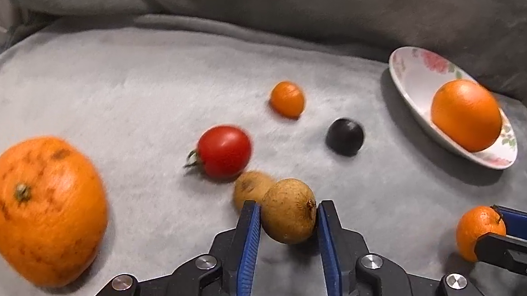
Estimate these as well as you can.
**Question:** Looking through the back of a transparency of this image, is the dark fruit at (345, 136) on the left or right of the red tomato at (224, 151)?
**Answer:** left

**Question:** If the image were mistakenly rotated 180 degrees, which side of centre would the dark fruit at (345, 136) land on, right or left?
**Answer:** left

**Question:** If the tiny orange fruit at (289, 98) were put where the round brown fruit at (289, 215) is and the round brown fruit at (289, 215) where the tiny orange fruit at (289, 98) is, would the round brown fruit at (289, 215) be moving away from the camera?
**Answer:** yes

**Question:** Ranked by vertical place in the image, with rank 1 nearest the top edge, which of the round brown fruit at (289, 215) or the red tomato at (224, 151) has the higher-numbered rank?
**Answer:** the round brown fruit

